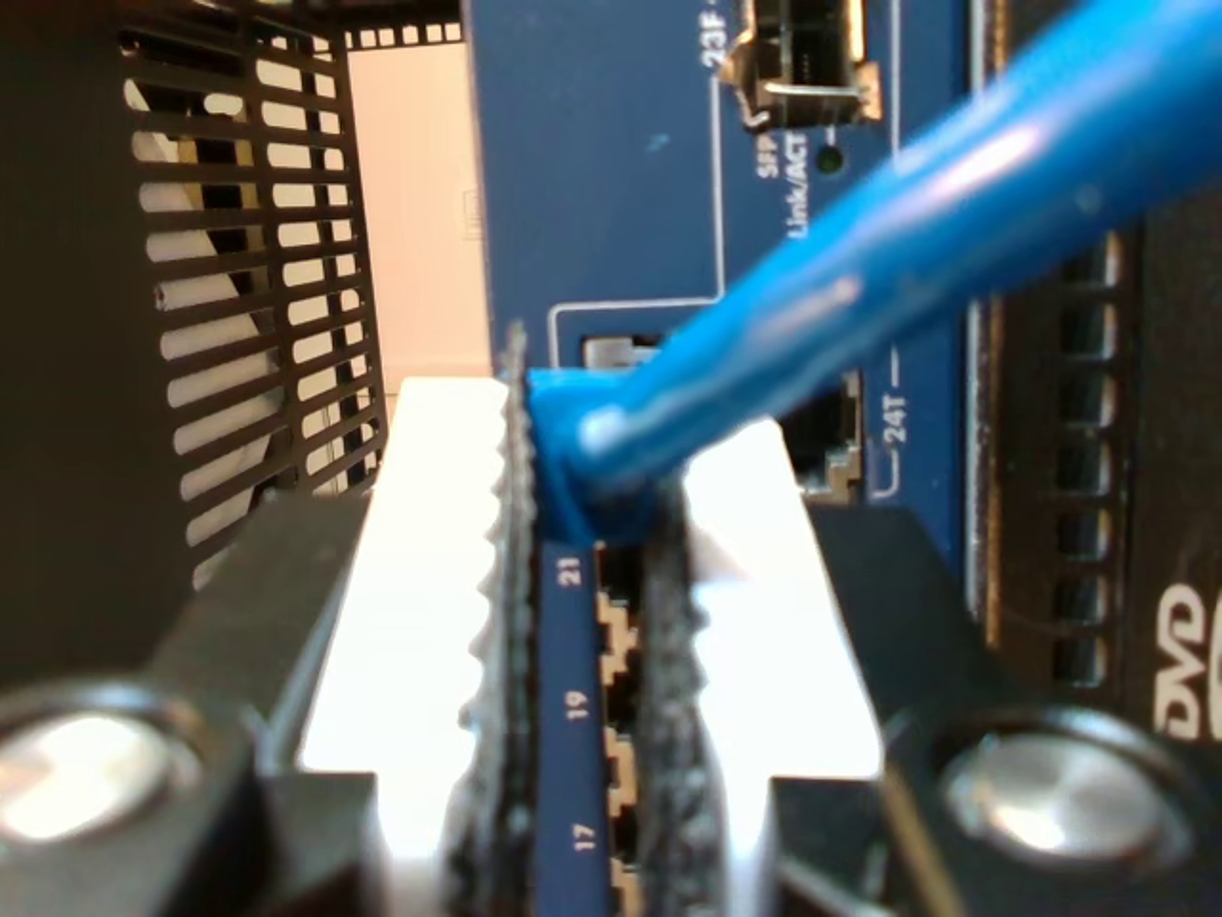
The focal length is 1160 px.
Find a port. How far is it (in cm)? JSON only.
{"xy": [799, 71], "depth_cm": 10.4}
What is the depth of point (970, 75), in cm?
9.9
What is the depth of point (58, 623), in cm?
29.3
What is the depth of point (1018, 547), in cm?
9.9
